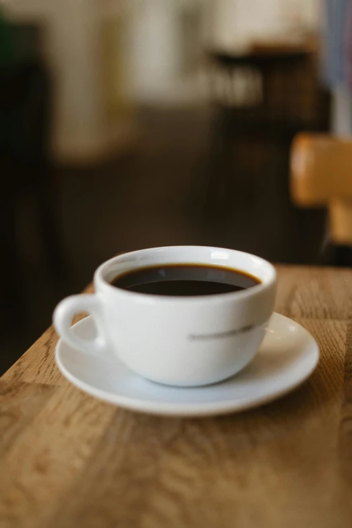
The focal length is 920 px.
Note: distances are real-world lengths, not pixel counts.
The point at (134, 437) and the point at (312, 398): distance? No need to be exact. ~4 inches
Can you estimate how far the white coffee cup @ (175, 319) is from the black coffee @ (184, 280)? No need to be exact. ~3 inches
depth from camera for the white coffee cup @ (175, 319)
No need to be exact. ~19 inches
Tell me the distance from the camera to the white saucer @ (217, 398). No need to be exact. ~19 inches
Estimate how far from the lens the black coffee @ (184, 280) is. No need to be exact. ~22 inches
